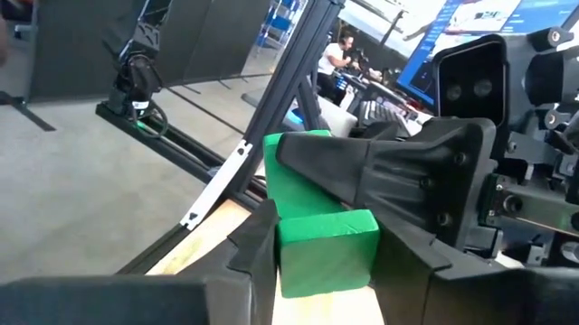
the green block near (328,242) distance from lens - 8.5 cm
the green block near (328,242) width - 2.9 cm
